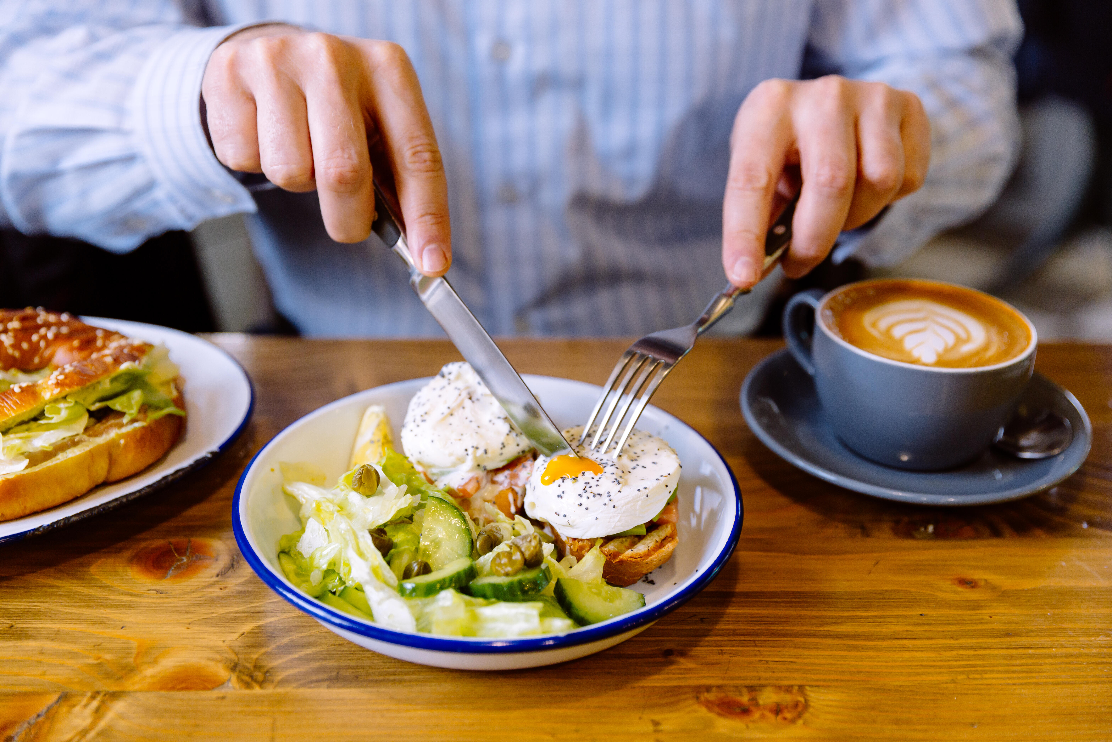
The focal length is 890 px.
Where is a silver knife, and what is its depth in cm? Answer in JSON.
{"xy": [472, 340], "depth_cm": 36.8}
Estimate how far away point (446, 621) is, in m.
0.297
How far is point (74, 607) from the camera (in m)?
0.342
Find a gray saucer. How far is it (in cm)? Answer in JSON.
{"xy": [842, 467], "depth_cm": 41.7}
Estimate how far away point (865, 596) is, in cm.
35.5
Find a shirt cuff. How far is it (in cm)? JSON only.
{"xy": [184, 128], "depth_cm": 48.1}
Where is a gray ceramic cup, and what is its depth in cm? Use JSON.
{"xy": [902, 395], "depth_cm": 39.2}
